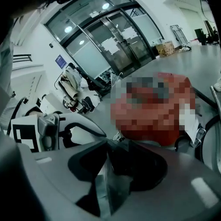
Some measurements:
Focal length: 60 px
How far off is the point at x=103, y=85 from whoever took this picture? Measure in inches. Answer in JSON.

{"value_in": 86.5}

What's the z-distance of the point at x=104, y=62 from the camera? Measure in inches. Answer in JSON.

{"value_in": 84.4}

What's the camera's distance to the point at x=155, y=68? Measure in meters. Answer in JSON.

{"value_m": 1.324}

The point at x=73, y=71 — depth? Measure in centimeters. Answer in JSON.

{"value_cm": 171.0}

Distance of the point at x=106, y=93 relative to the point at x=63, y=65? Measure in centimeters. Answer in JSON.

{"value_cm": 190.6}

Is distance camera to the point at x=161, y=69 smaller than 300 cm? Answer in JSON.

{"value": true}

